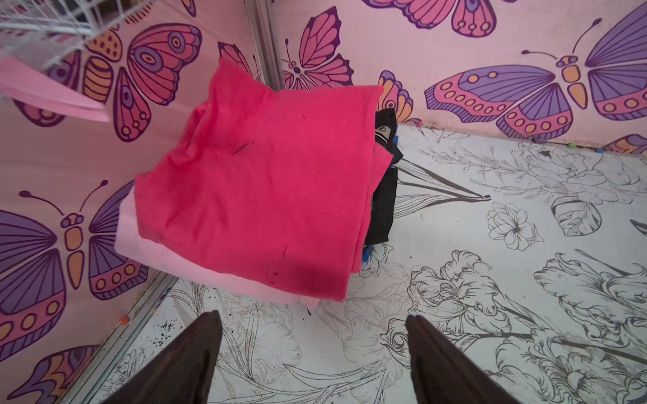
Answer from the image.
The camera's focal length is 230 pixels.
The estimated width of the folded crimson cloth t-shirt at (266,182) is 7.7 inches.
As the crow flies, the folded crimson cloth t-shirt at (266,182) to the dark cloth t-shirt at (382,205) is 5.6 inches.
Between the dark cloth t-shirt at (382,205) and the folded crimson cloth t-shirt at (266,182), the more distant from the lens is the dark cloth t-shirt.
